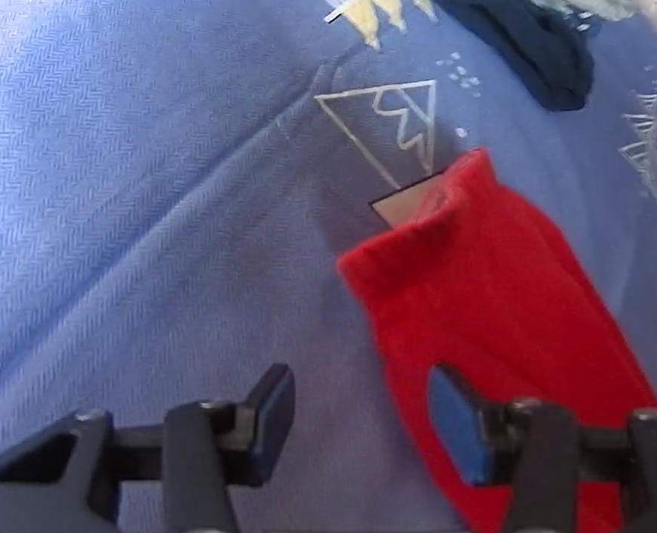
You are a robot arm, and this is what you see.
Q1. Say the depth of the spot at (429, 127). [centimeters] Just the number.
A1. 32.3

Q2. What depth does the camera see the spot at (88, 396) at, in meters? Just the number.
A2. 0.175

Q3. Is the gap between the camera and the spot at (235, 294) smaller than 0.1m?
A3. nope

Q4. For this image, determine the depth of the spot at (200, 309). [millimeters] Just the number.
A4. 210

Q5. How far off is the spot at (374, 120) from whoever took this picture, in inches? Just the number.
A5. 11.8

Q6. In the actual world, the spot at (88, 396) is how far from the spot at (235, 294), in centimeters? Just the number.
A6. 7.2

